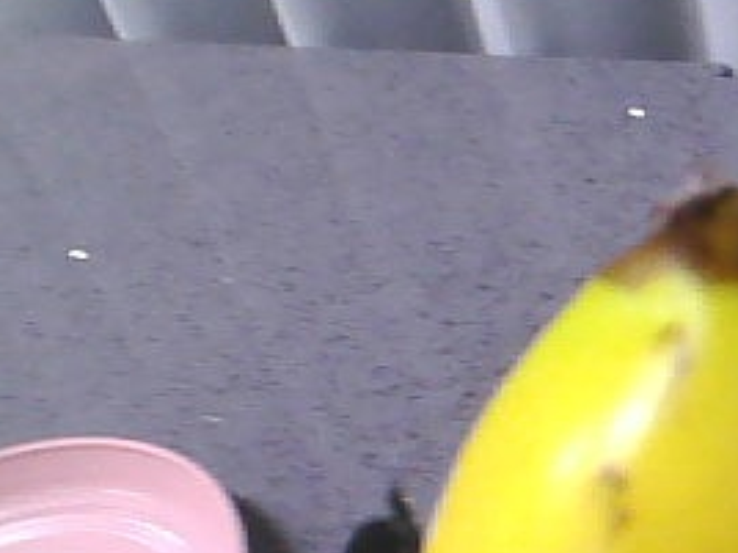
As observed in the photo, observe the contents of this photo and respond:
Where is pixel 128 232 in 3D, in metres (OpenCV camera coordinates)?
(-0.114, -0.022, 0.678)

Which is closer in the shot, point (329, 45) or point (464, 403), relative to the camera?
point (464, 403)

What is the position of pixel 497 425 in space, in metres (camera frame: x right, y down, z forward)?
(0.009, 0.010, 0.094)

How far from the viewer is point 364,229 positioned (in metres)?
0.610

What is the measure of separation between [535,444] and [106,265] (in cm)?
58.6

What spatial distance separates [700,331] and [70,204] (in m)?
0.662

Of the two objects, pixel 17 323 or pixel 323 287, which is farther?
pixel 17 323

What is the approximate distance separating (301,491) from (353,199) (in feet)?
0.644

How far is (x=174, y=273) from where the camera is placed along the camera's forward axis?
631 mm

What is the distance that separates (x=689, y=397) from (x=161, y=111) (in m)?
0.726

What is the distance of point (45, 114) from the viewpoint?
83.6cm

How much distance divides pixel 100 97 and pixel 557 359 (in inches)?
30.20

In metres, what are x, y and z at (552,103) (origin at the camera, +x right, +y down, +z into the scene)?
(0.089, -0.085, 0.653)

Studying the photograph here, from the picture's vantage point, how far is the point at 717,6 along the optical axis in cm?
62.3

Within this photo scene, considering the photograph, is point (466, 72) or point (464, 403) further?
point (466, 72)

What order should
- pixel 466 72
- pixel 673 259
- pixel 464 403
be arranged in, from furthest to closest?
pixel 466 72, pixel 464 403, pixel 673 259

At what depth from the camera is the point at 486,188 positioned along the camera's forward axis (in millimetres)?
606

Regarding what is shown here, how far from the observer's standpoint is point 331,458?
1.592ft

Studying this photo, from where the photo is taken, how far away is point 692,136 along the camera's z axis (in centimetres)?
58.9

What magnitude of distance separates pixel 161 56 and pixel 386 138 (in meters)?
0.238

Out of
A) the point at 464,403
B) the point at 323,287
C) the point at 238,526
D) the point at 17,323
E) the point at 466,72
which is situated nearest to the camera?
the point at 238,526

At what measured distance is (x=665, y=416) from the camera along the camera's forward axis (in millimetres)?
83

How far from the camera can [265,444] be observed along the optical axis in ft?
1.652
